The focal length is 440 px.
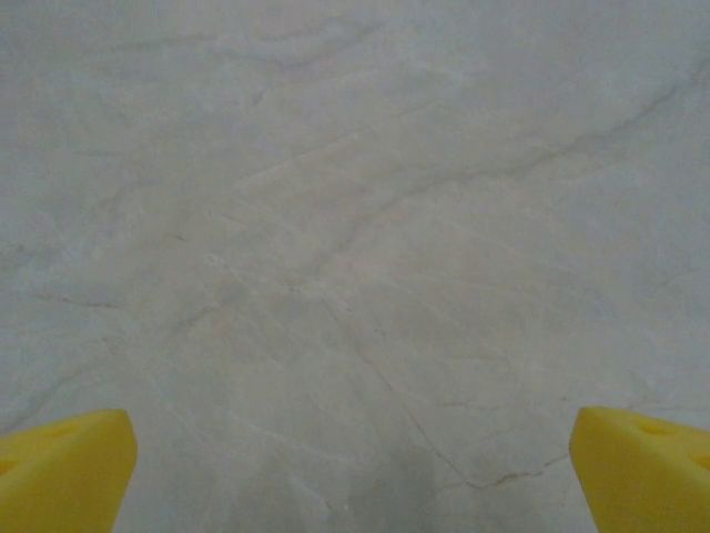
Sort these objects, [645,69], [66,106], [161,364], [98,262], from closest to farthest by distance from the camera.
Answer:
[161,364], [98,262], [645,69], [66,106]

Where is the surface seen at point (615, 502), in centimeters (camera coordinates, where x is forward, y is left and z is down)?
(8.0, -4.9, 4.3)

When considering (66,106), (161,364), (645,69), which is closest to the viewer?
(161,364)

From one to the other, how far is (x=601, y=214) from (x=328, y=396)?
0.135 metres

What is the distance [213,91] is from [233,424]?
0.174 metres

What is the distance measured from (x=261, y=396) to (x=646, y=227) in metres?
0.168

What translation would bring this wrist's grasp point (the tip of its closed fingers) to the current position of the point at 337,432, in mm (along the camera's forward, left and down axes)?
(60, 5, 22)

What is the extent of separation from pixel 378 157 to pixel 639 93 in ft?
0.429

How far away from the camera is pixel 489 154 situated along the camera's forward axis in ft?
0.655

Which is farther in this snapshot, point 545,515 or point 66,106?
point 66,106

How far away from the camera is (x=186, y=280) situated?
7.27 inches

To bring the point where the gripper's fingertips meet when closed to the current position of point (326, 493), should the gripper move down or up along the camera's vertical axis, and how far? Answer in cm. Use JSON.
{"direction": "down", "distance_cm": 4.0}

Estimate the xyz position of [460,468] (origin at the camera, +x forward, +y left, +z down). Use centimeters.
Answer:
(14.4, -3.7, 6.7)

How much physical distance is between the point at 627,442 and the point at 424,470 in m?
0.082

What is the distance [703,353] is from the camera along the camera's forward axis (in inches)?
6.04

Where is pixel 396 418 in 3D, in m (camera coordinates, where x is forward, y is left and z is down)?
(0.153, -0.017, 0.053)

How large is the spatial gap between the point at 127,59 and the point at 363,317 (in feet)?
0.700

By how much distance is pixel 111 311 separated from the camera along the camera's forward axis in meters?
0.181

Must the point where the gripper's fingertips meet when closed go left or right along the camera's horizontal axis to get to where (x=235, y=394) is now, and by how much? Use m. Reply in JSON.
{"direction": "left", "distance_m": 0.043}

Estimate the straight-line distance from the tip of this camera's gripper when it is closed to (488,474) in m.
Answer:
0.075

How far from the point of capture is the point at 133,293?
184 mm

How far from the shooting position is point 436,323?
167 millimetres

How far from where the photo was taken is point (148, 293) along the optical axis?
0.183 metres

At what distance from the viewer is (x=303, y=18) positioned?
0.256m

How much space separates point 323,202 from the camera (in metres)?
0.196

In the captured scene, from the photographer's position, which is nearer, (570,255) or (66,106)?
(570,255)
